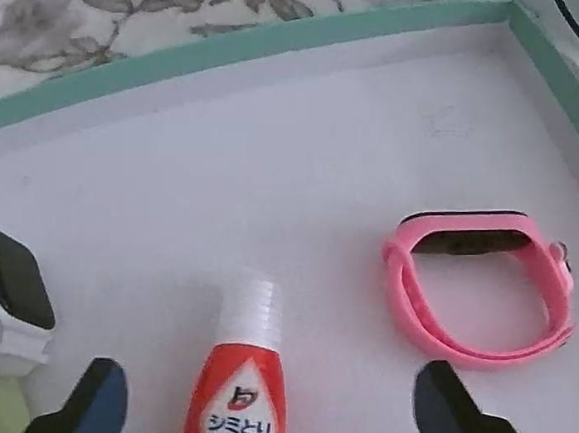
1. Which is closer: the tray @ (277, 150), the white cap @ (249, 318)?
white cap
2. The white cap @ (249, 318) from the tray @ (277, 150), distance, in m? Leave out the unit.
0.072
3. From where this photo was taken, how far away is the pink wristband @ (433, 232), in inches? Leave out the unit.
5.8
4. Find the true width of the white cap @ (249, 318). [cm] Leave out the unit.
1.7
